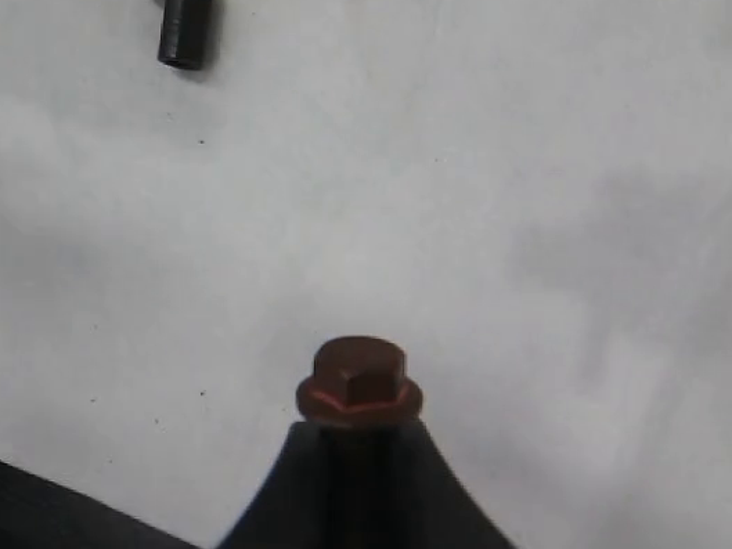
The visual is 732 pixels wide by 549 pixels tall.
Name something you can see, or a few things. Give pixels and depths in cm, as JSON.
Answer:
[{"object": "copper bolt", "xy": [361, 379], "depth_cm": 9.1}]

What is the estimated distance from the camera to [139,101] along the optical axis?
0.950 ft

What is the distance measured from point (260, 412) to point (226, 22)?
0.164 meters

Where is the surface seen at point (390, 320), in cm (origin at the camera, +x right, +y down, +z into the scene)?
(1.0, 1.9, 27.7)

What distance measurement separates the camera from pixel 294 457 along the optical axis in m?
0.101

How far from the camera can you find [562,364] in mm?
268

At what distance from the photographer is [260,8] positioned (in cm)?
28.1

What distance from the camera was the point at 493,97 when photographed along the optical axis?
0.881 ft

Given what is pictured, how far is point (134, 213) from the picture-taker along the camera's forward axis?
29.1cm

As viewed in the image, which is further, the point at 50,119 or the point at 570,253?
the point at 50,119

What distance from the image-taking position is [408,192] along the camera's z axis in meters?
0.274

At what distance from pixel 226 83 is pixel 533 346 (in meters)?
0.165

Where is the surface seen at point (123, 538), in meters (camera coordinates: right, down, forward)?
(-0.103, 0.113, 0.293)

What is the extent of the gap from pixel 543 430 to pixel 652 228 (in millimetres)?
88

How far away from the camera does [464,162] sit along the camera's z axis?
0.271 meters

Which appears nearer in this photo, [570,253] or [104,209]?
[570,253]

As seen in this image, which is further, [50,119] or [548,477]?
[50,119]

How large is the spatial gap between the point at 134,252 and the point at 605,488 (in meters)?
0.214
